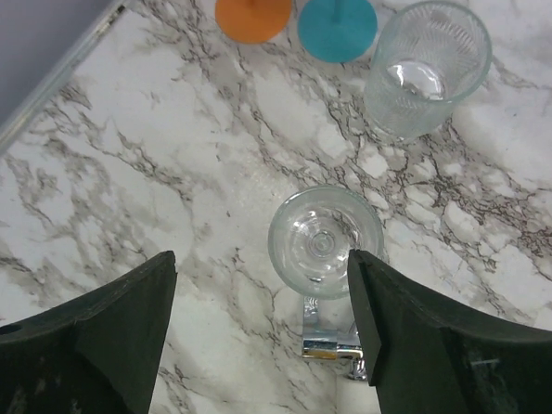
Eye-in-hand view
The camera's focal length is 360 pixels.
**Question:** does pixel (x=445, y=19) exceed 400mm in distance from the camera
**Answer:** no

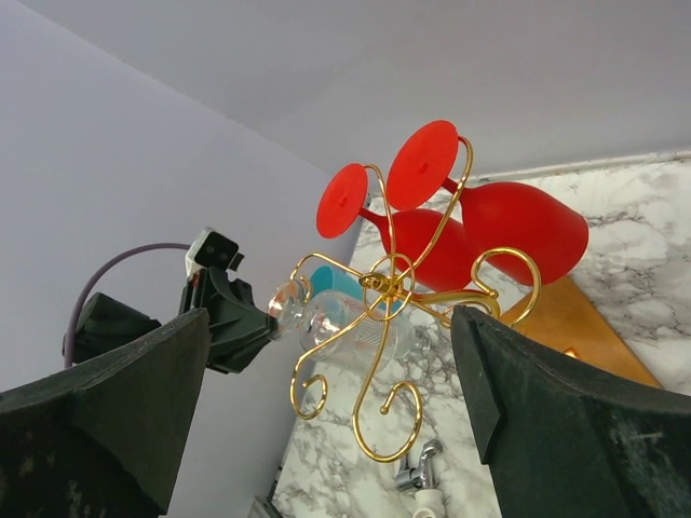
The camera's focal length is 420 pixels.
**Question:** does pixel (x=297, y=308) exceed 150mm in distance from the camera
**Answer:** yes

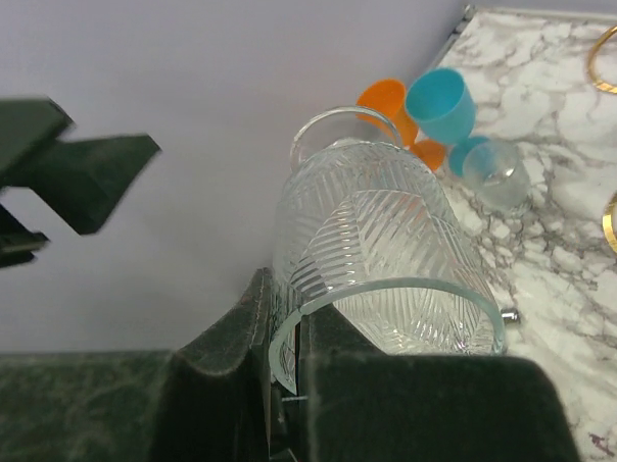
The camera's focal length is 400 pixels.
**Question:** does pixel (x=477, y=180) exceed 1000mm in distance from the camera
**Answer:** no

